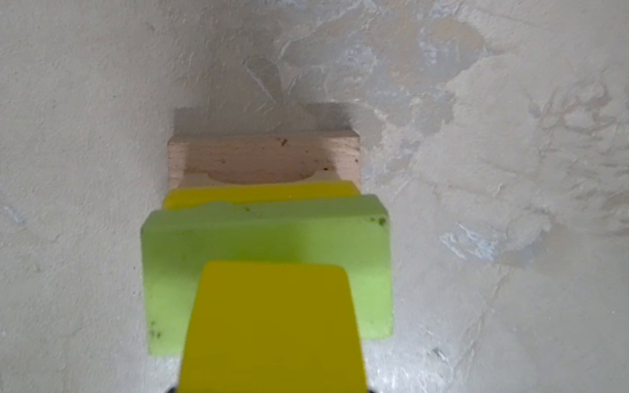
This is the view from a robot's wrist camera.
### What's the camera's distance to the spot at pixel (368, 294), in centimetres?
About 13.2 centimeters

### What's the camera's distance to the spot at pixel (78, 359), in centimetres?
About 22.6 centimeters

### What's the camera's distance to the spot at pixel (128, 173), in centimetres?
About 20.7 centimeters

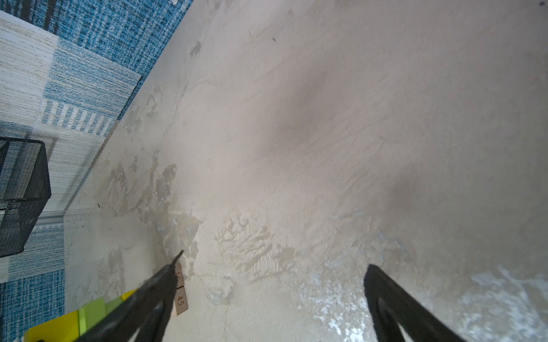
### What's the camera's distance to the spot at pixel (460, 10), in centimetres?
About 11.3 centimeters

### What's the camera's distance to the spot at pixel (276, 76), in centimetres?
About 18.4 centimeters

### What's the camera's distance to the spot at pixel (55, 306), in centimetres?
About 57.7 centimeters

